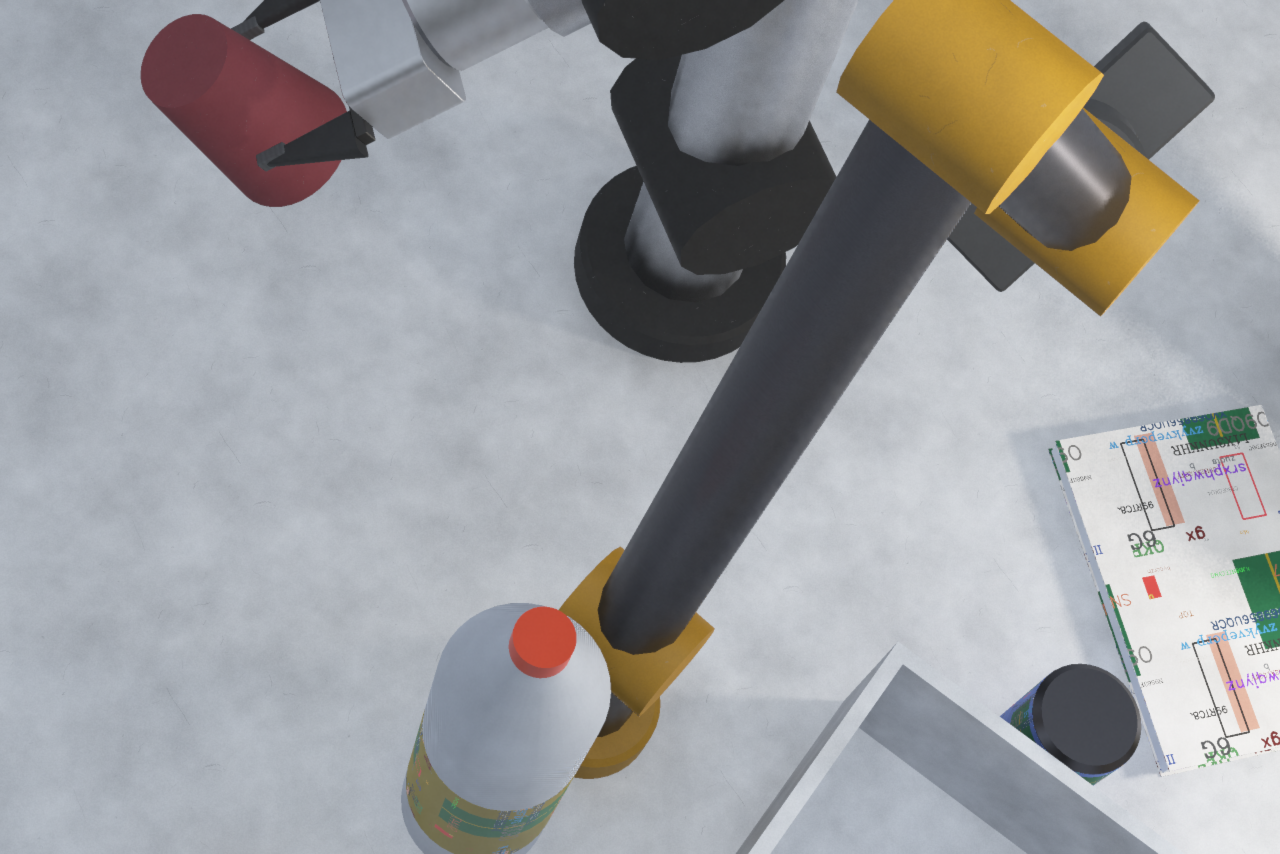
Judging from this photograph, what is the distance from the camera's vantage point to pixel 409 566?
1315 mm

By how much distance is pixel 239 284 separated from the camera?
1372 millimetres

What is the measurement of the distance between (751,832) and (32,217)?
60.2 centimetres

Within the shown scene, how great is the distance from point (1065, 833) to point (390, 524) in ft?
1.480

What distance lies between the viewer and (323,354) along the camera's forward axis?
4.470 ft

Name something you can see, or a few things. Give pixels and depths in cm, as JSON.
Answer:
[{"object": "cup", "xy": [238, 105], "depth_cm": 99.8}]

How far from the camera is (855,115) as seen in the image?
1.510 m

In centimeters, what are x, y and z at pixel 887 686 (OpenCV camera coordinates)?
(14.6, 15.3, 125.1)

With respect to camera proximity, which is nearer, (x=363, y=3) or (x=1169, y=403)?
(x=363, y=3)

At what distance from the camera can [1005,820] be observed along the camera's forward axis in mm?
1290

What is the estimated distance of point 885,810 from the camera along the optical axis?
51.24 inches

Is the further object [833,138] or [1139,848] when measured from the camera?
[833,138]

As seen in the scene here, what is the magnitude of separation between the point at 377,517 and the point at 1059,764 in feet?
1.448

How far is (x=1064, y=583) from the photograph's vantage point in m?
1.389

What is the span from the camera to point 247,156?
3.359ft

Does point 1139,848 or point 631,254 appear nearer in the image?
point 1139,848

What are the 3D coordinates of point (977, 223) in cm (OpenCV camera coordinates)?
(16.1, -9.7, 100.8)

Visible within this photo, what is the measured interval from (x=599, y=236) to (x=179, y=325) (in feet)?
0.910
